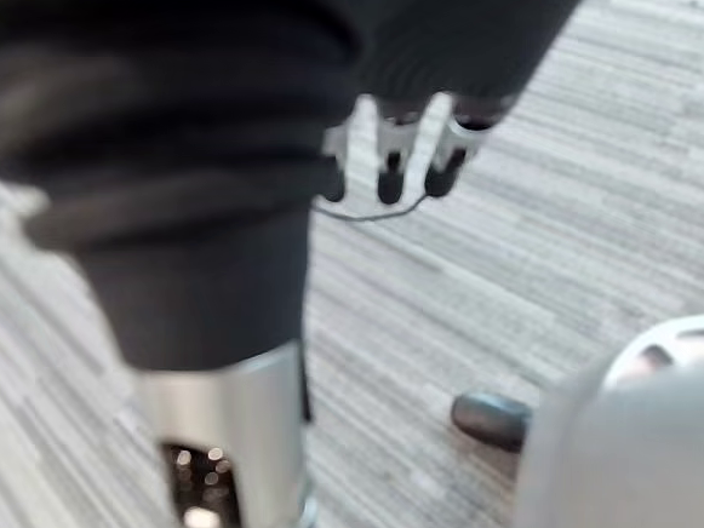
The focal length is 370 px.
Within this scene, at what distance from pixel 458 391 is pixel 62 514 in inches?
30.99

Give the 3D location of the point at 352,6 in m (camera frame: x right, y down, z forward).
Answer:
(0.000, -0.036, 0.053)

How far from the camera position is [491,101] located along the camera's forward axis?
0.347ft

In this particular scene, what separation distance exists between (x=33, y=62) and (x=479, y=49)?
7.7 cm

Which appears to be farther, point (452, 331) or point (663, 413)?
point (452, 331)

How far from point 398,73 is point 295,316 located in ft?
0.20

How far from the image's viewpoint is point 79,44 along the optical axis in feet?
0.12

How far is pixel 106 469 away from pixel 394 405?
1.859 ft

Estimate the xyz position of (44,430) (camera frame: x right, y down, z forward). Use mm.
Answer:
(-651, 352, 725)

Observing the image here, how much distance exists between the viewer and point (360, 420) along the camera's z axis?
1.942 ft

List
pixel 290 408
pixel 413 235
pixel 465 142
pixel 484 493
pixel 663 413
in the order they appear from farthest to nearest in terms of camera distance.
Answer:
pixel 413 235, pixel 484 493, pixel 663 413, pixel 465 142, pixel 290 408

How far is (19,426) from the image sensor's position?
74.7 centimetres

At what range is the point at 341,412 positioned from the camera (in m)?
0.60

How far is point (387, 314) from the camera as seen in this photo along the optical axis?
64.3 centimetres

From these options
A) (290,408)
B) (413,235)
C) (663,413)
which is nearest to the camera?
(290,408)

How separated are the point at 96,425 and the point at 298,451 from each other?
0.86 meters

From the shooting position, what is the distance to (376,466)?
0.56 meters

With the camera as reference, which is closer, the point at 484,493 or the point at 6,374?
the point at 484,493

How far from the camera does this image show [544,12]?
2.89 inches

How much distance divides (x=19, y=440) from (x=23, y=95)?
105.7cm

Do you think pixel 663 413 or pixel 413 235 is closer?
pixel 663 413

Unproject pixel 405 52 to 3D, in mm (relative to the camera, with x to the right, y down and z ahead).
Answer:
(11, -43, 78)

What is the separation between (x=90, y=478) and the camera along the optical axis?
0.66 metres
